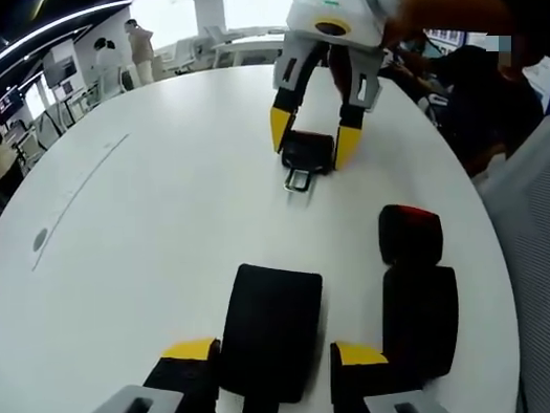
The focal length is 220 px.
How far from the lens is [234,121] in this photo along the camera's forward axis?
31.2 centimetres

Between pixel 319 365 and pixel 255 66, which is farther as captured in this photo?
pixel 255 66

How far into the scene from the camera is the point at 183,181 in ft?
0.734

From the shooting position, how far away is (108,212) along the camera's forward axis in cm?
20.2

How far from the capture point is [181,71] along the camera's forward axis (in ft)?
9.324

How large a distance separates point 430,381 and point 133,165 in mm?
387

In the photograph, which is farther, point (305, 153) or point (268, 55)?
point (268, 55)

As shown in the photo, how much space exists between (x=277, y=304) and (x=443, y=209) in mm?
207

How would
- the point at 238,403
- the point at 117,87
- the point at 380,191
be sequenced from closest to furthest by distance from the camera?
the point at 238,403, the point at 380,191, the point at 117,87

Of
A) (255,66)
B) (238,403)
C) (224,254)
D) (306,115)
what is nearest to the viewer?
(238,403)

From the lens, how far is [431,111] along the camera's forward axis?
0.839 metres

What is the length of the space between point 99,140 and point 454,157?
0.644 m

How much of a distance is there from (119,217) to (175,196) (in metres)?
0.068

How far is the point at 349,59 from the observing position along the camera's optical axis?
178 millimetres

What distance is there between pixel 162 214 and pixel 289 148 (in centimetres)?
14.0

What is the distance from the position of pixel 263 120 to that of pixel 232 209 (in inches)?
6.87

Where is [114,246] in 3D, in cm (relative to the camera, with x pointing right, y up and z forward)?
(-15.3, -3.4, 17.1)

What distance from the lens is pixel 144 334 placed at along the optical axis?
0.396ft

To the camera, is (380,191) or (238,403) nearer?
(238,403)

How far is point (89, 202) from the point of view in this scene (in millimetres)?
217

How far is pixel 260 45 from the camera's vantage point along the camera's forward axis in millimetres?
1551

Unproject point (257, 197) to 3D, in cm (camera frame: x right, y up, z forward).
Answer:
(-1.6, 0.8, 20.3)

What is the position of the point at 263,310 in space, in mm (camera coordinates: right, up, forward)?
(-6, -55, 109)
